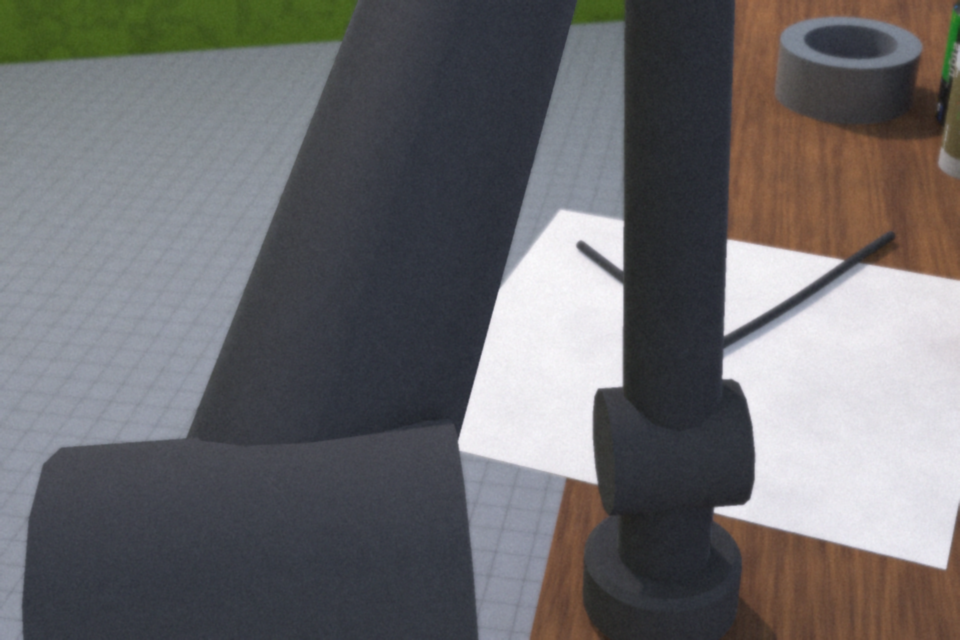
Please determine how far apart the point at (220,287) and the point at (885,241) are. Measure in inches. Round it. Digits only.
68
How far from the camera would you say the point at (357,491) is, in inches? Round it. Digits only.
8
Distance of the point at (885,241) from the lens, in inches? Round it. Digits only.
38
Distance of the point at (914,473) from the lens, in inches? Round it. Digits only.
30
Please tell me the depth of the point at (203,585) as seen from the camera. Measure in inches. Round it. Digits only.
8
